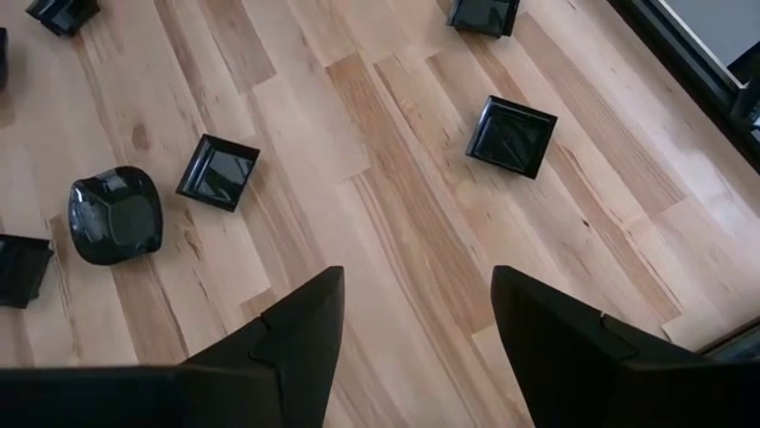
The glossy black mini plate at x=222, y=162 is to the right of the end effector, true?
no

The square plate at x=487, y=17 is to the right of the end effector, true?
yes

Suppose you drive the end effector forward by 80 cm. Would you still come up short of the square plate at x=487, y=17?
no

how far do I still have to push forward to be even with the glossy black mini plate at x=222, y=162
Reply in plain English.
Roughly 25.5 cm ahead of the tips.

camera view, up or down, to get the fingers pointed at the square plate at x=487, y=17
Reply in plain English.
Up.

